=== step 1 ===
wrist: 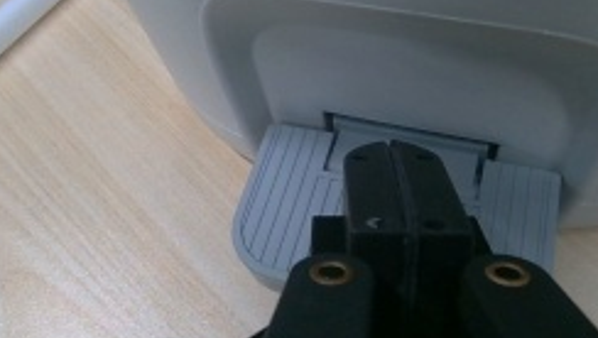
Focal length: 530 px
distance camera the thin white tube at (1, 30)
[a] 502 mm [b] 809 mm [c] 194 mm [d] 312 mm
[c] 194 mm
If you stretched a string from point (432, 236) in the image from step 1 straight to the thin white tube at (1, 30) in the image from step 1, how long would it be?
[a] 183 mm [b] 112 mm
[a] 183 mm
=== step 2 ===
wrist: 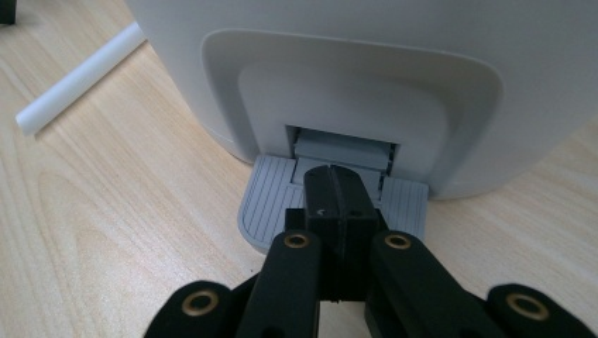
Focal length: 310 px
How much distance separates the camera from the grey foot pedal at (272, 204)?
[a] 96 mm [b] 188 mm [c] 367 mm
[a] 96 mm
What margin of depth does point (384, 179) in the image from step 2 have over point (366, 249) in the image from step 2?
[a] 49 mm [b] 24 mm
[b] 24 mm
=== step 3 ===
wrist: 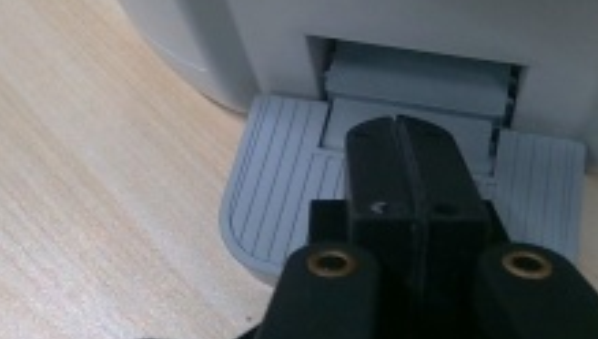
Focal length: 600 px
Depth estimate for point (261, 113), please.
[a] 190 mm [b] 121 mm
[b] 121 mm
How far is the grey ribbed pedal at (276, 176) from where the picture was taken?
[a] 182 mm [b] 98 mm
[b] 98 mm
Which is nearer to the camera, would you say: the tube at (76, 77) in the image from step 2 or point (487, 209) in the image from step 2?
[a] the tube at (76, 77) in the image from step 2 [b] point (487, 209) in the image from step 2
[b] point (487, 209) in the image from step 2
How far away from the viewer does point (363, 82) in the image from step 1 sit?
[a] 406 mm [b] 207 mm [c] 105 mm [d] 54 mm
[c] 105 mm
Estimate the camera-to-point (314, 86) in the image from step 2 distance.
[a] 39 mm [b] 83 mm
[b] 83 mm
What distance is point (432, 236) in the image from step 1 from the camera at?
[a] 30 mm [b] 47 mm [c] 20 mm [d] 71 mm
[d] 71 mm
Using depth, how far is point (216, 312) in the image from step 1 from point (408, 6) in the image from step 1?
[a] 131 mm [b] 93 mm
[b] 93 mm
